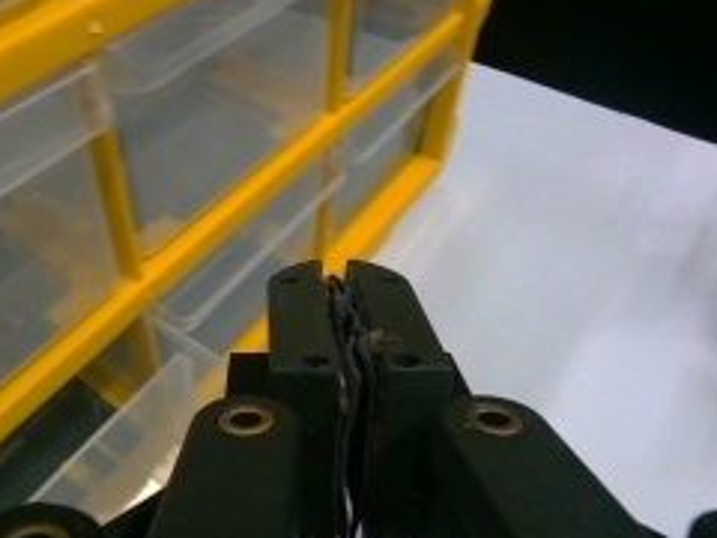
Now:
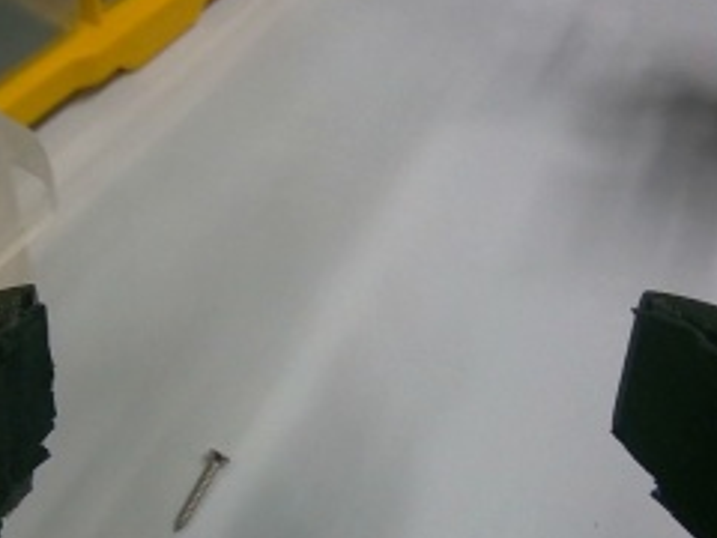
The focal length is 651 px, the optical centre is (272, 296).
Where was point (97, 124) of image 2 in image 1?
hidden
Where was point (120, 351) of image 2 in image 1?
hidden
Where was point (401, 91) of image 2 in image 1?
[556, 298]
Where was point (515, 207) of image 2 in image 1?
[659, 409]
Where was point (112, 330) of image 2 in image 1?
hidden
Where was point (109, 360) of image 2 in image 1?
hidden
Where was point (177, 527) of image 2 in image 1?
out of view
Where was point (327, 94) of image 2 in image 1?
[494, 303]
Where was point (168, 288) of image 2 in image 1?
hidden
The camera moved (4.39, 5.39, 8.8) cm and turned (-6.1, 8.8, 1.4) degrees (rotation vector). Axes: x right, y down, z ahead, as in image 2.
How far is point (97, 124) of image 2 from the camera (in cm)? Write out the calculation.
Match in image 1: hidden, so can't triangulate
Estimated depth: about 26.6 cm
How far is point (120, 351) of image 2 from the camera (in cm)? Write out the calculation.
Match in image 1: hidden, so can't triangulate
Estimated depth: about 21.0 cm
